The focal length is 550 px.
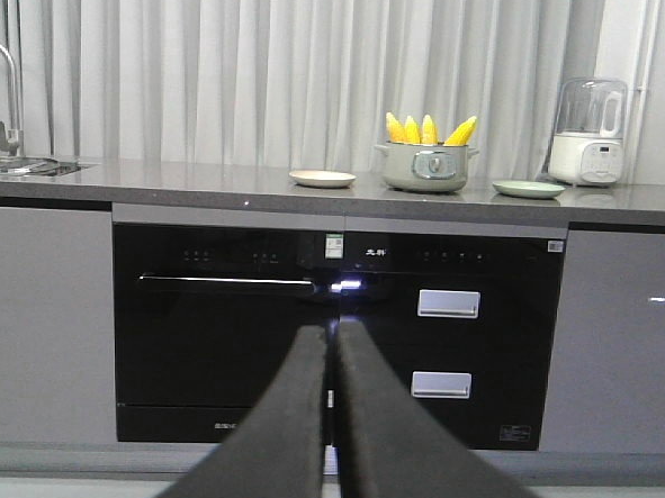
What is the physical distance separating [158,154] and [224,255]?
2.482ft

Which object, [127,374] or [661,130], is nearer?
[127,374]

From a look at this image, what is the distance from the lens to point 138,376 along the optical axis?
1493 millimetres

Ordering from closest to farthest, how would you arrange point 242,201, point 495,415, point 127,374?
point 242,201, point 127,374, point 495,415

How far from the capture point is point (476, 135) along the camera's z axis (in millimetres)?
2007

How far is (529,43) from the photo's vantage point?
6.293ft

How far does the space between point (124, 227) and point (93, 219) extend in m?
0.07

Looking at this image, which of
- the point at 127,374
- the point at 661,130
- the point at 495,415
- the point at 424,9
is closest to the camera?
the point at 127,374

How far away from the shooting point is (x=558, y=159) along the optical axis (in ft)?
6.33

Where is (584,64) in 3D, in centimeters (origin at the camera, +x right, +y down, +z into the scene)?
(90.4, -66.4, 199.6)

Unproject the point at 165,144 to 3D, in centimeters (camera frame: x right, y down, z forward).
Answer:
(-59.3, -37.3, 196.9)

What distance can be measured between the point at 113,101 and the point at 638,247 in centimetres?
172.8

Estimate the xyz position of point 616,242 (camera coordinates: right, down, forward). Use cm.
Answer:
(74.1, -1.9, 147.8)

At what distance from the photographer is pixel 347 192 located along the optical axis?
148.9 cm

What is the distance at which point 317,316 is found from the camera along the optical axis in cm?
148.9

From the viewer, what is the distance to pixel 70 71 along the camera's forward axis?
1.89 metres

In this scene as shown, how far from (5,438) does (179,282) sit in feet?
2.11

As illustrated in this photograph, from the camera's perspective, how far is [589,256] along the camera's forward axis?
1.49m

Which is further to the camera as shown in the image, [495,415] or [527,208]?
[495,415]

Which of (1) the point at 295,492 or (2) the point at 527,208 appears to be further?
(2) the point at 527,208

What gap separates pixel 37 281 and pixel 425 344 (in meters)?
1.01

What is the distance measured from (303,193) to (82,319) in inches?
25.51

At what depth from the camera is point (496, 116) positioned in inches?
79.08
